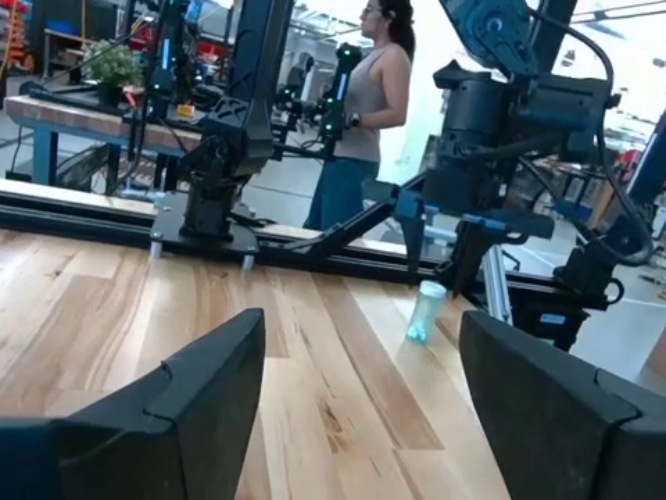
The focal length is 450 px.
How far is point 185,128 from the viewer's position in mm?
1559

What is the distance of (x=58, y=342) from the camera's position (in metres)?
0.331

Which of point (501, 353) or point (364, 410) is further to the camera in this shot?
point (364, 410)

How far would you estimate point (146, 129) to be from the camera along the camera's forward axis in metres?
1.469

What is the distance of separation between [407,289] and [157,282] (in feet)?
1.056

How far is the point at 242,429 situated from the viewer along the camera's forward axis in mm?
86

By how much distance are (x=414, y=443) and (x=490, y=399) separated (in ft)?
0.847

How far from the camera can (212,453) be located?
0.227 ft

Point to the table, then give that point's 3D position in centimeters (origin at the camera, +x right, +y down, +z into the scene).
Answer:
(314, 334), at (-1.8, 8.2, 43.9)

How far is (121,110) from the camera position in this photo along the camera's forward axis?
5.056 feet

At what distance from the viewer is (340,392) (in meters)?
0.361

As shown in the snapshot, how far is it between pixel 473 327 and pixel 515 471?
0.029m

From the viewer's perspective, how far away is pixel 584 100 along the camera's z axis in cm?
40.9

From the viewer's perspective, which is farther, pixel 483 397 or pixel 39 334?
pixel 39 334

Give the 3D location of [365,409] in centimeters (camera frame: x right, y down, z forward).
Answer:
(2.5, 12.3, 34.7)

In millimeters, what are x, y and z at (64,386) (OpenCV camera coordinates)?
(-176, 90, 290)

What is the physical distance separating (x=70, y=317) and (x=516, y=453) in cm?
37.8
